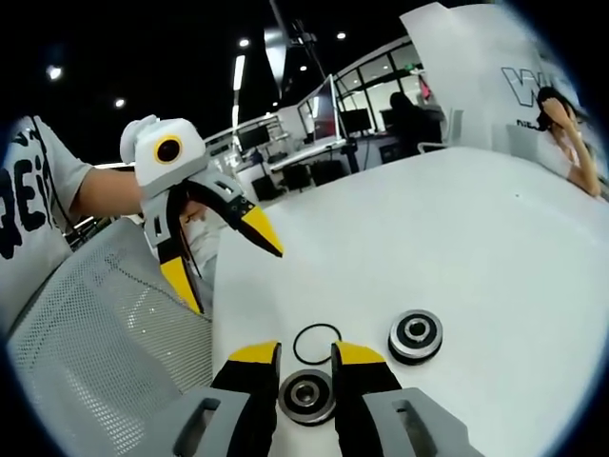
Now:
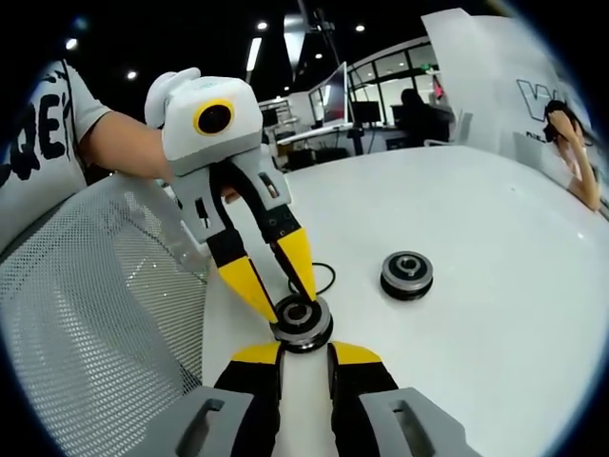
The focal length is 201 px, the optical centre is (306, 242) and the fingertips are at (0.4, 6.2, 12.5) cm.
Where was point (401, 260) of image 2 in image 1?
[409, 324]
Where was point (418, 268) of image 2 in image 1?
[427, 331]
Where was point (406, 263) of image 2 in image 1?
[415, 326]
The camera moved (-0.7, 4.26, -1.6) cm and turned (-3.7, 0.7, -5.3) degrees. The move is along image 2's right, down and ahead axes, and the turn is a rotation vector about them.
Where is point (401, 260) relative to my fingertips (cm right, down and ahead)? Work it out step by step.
Same point in image 1: (409, 324)
Lens distortion: too large to triangulate
Depth ≈ 14.5 cm
Right of the camera ≈ 7.4 cm
Down from the camera ≈ 1.4 cm
From the fingertips = (right, down, depth) − fingertips = (7.4, 1.4, 14.5) − (0.4, 6.2, 12.5) = (7.0, -4.8, 2.0) cm
Between the fingers? no
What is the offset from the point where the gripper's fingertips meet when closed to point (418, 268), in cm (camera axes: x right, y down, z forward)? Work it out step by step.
Same point in image 1: (427, 331)
Lens distortion: too large to triangulate
Depth ≈ 13.3 cm
Right of the camera ≈ 8.4 cm
Down from the camera ≈ 2.0 cm
From the fingertips = (right, down, depth) − fingertips = (8.4, 2.0, 13.3) − (0.4, 6.2, 12.5) = (8.0, -4.2, 0.8) cm
Between the fingers? no
